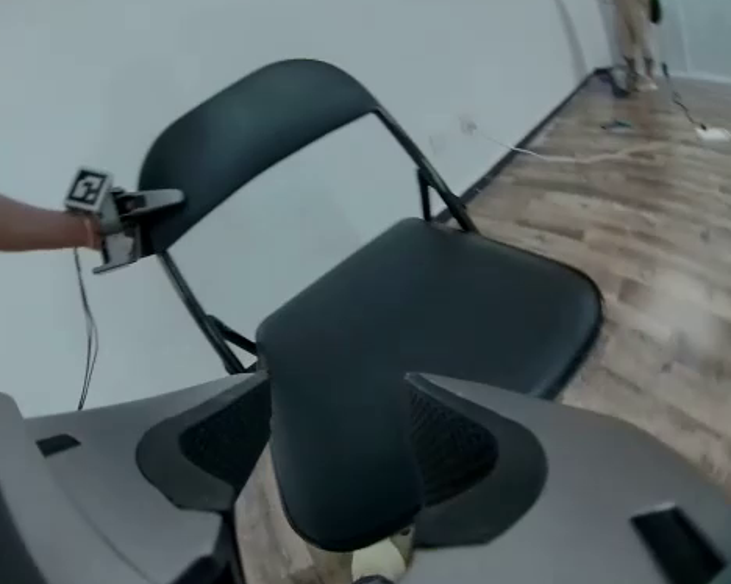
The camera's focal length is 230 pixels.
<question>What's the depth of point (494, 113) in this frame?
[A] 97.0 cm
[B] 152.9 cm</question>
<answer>[A] 97.0 cm</answer>
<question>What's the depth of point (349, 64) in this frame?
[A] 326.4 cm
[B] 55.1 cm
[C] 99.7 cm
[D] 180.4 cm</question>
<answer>[B] 55.1 cm</answer>
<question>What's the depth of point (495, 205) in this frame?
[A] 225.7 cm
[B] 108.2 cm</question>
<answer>[B] 108.2 cm</answer>
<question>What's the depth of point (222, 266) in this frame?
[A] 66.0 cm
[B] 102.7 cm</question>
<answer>[A] 66.0 cm</answer>
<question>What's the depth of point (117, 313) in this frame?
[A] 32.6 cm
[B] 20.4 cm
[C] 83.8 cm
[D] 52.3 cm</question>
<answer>[D] 52.3 cm</answer>
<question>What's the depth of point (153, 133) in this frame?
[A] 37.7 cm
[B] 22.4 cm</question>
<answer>[A] 37.7 cm</answer>
